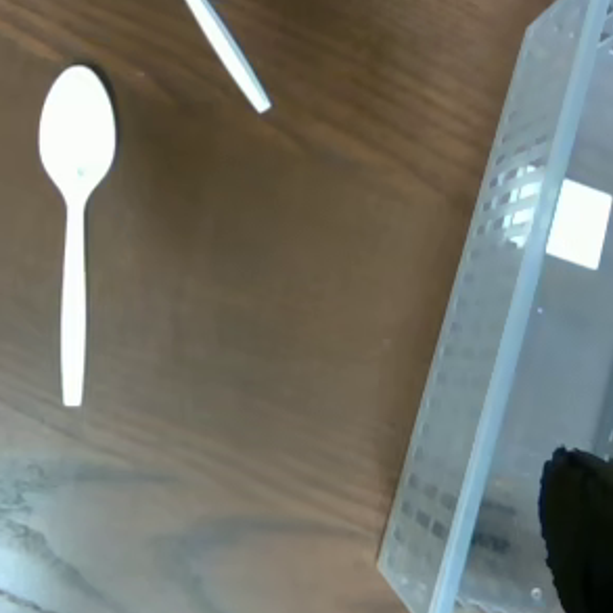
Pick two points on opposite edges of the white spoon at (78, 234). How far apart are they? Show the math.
Actual span ~ 17.0 cm
Edges: (78, 67), (78, 404)
Span in the image = 404 - 67 = 337 px
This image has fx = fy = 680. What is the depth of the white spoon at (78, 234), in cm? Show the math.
Depth = focal length * actual span / span in the image = 680 * 17.0 / 337 = 34.3 cm
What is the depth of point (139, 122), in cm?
35.7
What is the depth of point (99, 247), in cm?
34.7
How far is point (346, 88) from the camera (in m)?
0.376
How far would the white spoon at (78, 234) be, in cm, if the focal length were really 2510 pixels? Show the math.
Depth = focal length * actual span / span in the image = 2510 * 17.0 / 337 = 126.6 cm
